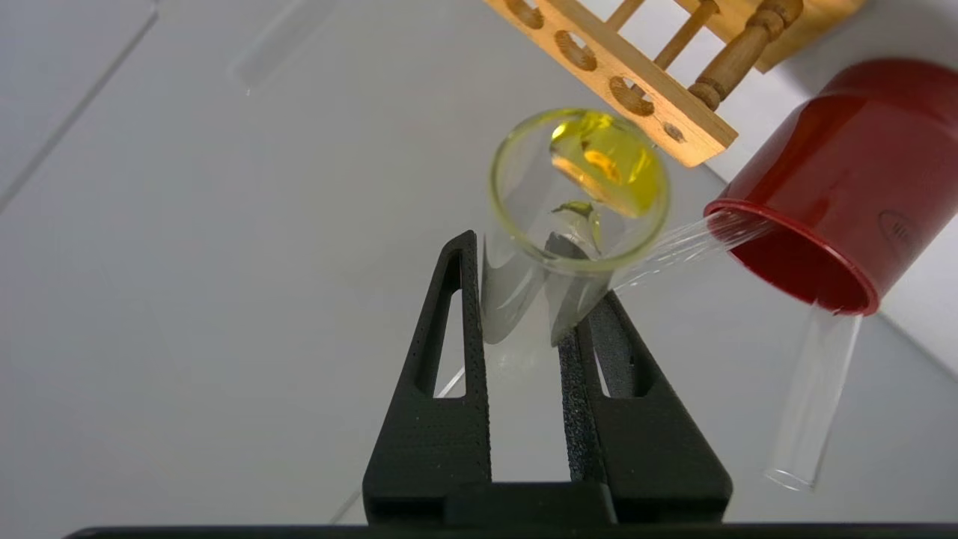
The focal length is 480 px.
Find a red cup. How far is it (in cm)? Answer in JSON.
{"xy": [849, 177], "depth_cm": 19.0}
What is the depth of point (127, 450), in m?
0.428
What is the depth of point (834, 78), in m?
0.226
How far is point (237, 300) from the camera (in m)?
0.420
